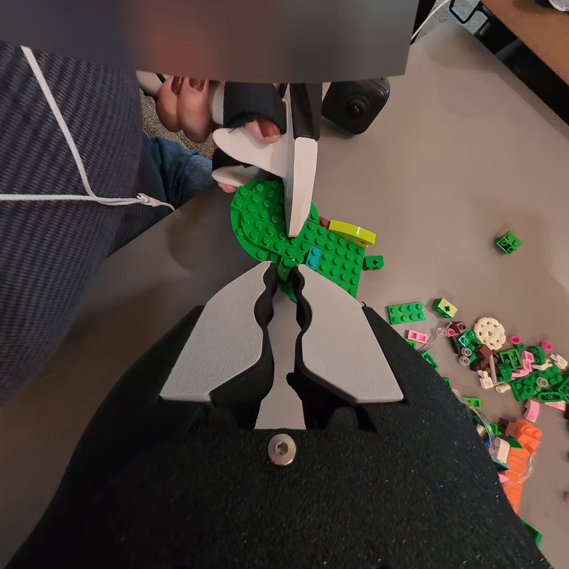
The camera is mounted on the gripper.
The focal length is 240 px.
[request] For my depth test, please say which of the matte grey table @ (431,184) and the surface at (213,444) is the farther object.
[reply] The matte grey table @ (431,184).
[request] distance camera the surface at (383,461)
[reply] About 4.8 cm.
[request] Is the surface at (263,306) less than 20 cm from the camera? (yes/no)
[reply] Yes.
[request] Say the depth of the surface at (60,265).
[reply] About 11.9 cm.
